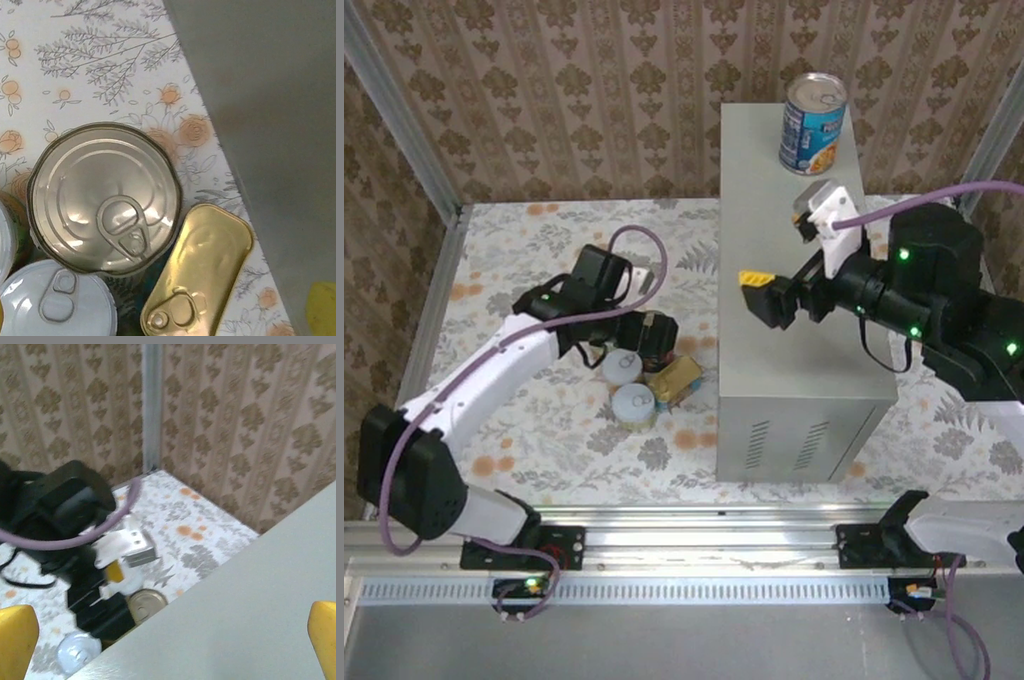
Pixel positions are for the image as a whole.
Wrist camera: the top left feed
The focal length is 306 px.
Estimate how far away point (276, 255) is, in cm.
24.6
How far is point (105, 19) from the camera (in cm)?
26.5
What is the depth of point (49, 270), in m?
0.18
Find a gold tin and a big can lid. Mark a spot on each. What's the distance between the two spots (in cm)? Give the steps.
Gold tin: pixel (198, 278), depth ≈ 20.8 cm
Big can lid: pixel (104, 200), depth ≈ 14.6 cm
Gap in the image plane ≈ 7.9 cm
Depth gap = 20.8 - 14.6 = 6.2 cm
Straight-line distance = √(gap in the image plane² + depth gap²) = √(7.9² + 6.2²) = 10.0 cm
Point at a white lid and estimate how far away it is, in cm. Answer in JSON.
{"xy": [55, 317], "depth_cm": 17.8}
